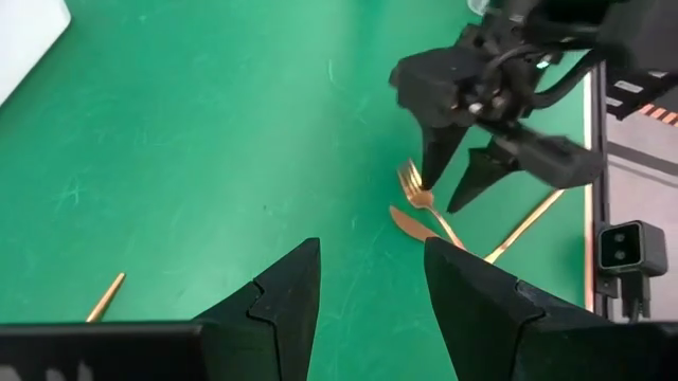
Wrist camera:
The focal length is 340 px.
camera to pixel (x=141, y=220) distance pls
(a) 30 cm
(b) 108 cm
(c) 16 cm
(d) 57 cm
a
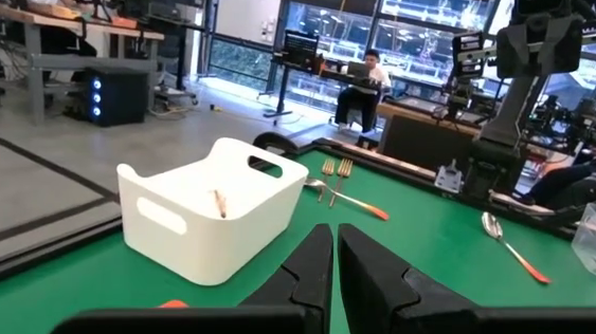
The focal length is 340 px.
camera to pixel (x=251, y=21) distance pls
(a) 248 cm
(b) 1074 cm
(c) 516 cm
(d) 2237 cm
c
